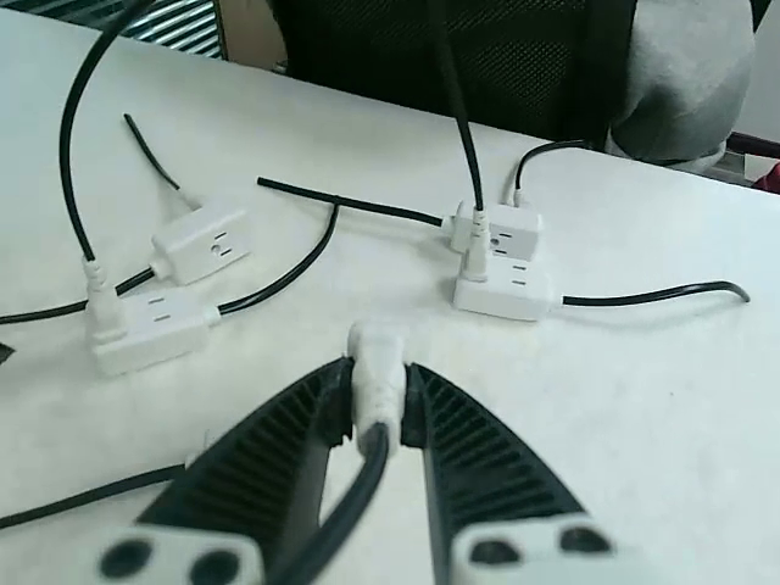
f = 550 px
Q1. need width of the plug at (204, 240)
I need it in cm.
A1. 3.2

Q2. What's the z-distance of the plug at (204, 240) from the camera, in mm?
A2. 278

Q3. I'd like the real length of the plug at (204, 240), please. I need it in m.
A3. 0.054

